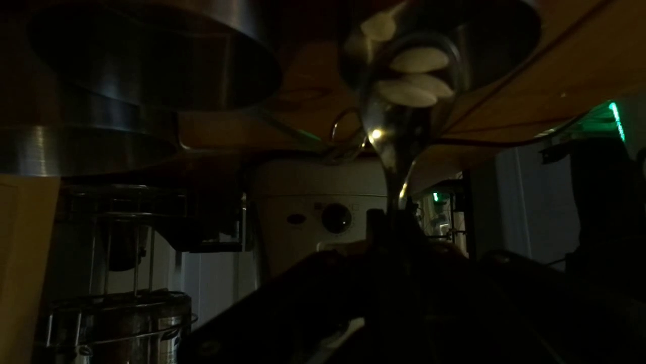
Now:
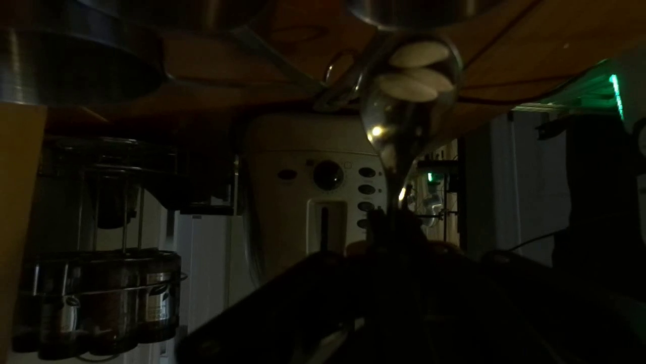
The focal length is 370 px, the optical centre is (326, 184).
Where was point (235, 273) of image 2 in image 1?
hidden
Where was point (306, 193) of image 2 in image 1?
[315, 236]
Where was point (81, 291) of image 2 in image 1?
[94, 341]
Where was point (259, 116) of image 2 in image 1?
[266, 161]
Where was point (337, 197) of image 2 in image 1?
[346, 239]
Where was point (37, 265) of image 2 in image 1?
[51, 314]
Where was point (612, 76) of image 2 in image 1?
[612, 103]
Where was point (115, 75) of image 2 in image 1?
[131, 144]
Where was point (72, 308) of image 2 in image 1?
[85, 357]
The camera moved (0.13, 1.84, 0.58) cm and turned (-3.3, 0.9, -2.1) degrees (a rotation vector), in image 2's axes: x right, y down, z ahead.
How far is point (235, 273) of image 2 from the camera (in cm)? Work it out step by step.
Match in image 1: hidden, so can't triangulate
Depth by eye ≈ 169.1 cm
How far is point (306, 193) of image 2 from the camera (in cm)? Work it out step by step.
Match in image 1: (315, 236)
Lens distortion: small
Corrected for the turn = (315, 236) rotated by (3.3, -0.9, 2.1) degrees = (308, 214)
Shift in y = 214 − 193 = 21 px
Pixels from centre = 214 − 184 = 30 px
Depth = (focal length × move down − pixels from centre × move ahead) / shift = (370 × 1.84 − 30 × 0.58) / 21 = (680.8 − 17.4) / 21 = 663.4 / 21 = 31.6 cm
